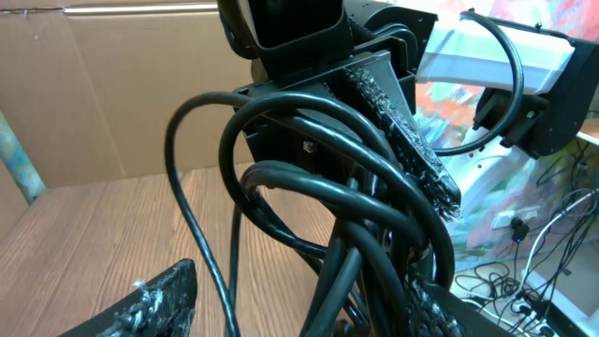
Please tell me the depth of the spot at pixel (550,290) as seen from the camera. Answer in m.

Around 1.370 metres

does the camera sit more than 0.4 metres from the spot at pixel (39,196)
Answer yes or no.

Yes

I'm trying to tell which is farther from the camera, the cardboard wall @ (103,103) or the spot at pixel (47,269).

The cardboard wall @ (103,103)

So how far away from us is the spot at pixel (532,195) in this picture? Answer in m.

Around 1.416 metres

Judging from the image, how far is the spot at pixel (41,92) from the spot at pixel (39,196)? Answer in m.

Around 0.287 metres

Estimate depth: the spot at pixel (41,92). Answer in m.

Around 0.716 metres

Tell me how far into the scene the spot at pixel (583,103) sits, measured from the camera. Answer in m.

Around 0.326 metres

